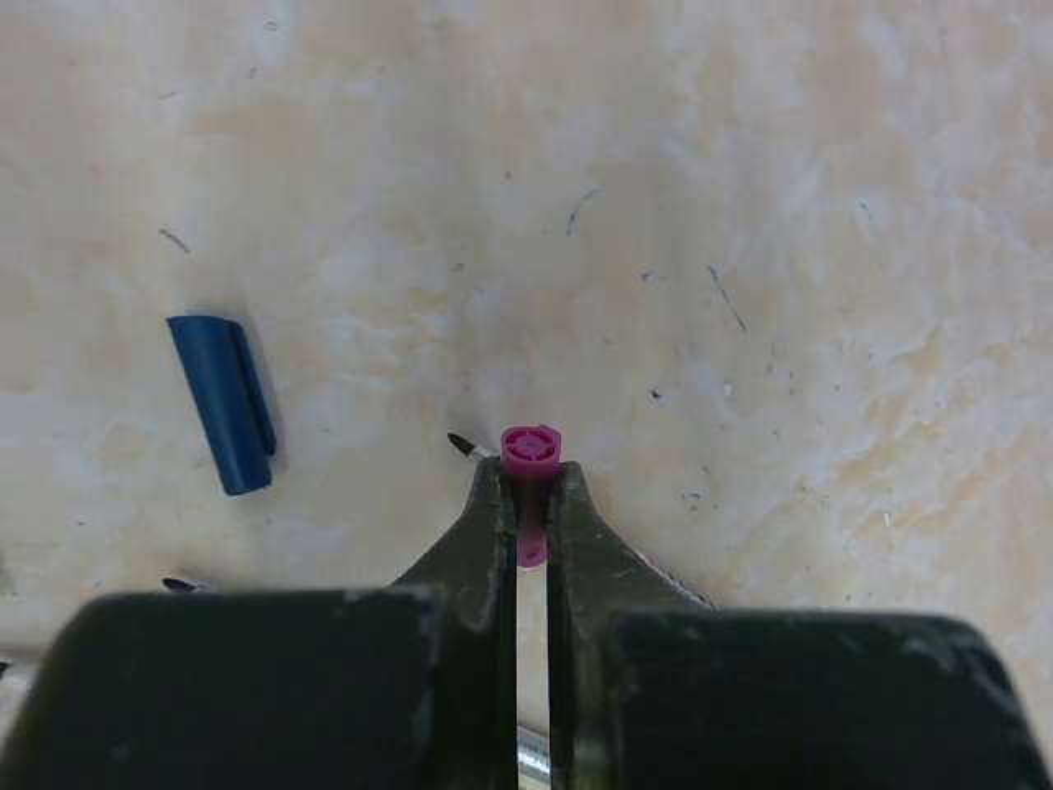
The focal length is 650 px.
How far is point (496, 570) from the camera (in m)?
0.085
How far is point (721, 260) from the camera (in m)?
0.200
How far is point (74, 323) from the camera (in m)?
0.141
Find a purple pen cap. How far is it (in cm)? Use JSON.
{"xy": [530, 450], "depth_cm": 13.0}
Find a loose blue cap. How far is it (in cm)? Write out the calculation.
Location: (222, 404)
Opposite edges: (202, 315), (261, 488)
Size in the image = √((261 - 202)² + (488 - 315)²) = 183 px
Physical size ≈ 4.1 cm
Distance from the camera = focal length × physical size / size in the image = 650 × 4.1 / 183 = 14.6 cm
